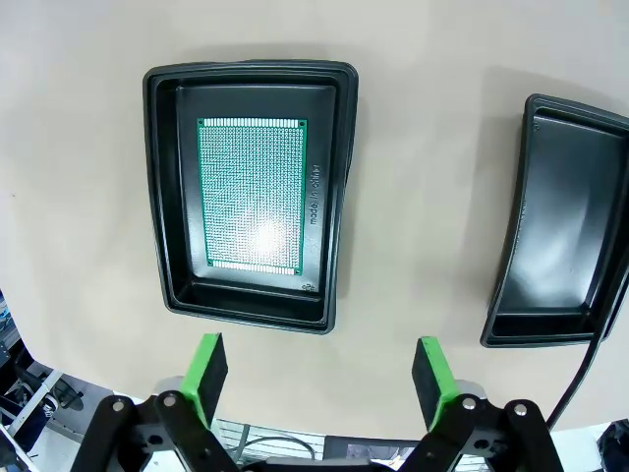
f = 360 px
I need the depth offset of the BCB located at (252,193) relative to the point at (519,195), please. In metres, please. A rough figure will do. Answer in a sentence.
My estimate is 0.05 m.

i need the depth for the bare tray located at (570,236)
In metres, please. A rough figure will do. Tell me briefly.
Close to 0.23 m.

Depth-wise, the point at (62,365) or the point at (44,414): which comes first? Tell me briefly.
Looks like the point at (62,365).

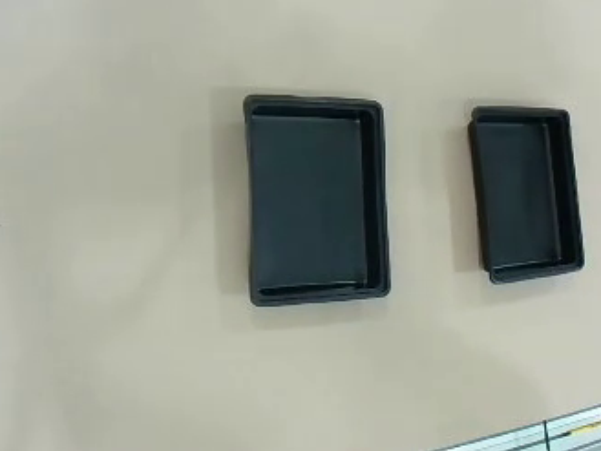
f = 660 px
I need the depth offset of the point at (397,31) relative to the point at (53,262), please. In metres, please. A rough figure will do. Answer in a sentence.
My estimate is 0.12 m.

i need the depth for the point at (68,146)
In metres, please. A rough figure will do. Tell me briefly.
Close to 0.56 m.

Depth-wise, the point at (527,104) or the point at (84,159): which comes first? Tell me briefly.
Looks like the point at (84,159).

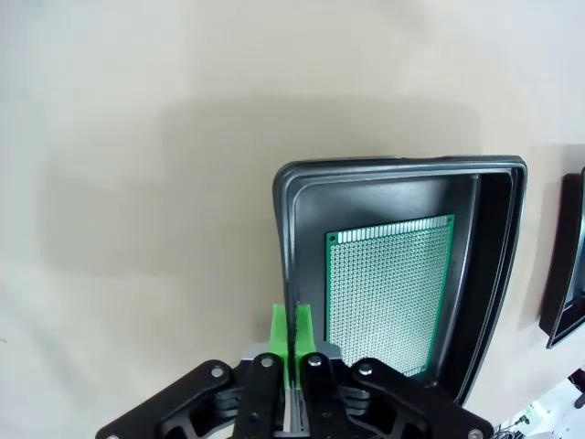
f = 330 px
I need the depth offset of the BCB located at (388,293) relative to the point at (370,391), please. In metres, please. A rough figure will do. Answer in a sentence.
My estimate is 0.08 m.

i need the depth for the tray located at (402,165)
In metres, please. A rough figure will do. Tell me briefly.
Close to 0.11 m.

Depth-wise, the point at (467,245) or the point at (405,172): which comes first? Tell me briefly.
Looks like the point at (405,172).

